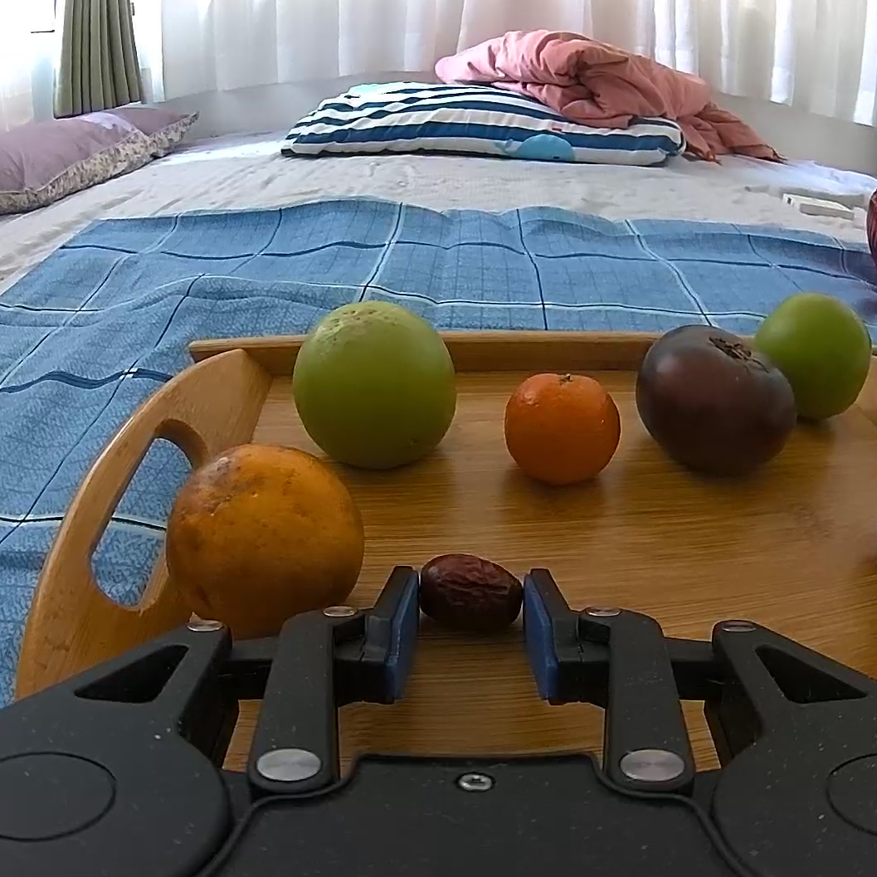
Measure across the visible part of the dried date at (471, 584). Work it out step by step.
Actual size ≈ 2.1 cm
Edges: (471, 555), (471, 632)
Apparent size = 632 - 555 = 77 px
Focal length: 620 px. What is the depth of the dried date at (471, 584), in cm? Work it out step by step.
Distance = focal length · actual size / apparent size = 620 · 2.1 / 77 = 16.9 cm
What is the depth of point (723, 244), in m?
0.514
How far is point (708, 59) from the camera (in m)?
1.318
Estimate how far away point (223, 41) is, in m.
1.280
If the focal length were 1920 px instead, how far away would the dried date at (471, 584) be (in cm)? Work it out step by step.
Distance = focal length · actual size / apparent size = 1920 · 2.1 / 77 = 52.4 cm
